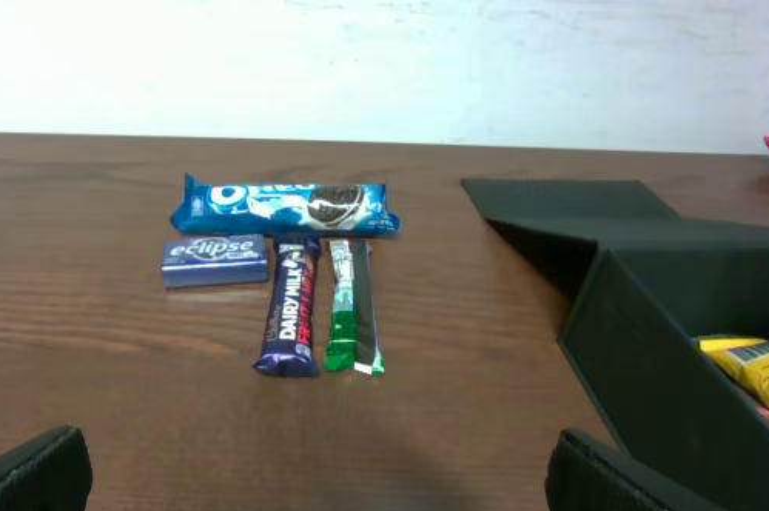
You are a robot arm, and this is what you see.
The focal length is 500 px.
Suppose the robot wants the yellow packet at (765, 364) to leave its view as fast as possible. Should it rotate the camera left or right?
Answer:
Left
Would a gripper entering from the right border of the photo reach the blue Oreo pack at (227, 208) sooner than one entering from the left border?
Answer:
No
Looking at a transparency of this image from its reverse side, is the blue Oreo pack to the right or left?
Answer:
Right
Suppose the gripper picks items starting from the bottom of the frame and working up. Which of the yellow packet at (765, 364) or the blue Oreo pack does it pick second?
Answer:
The blue Oreo pack
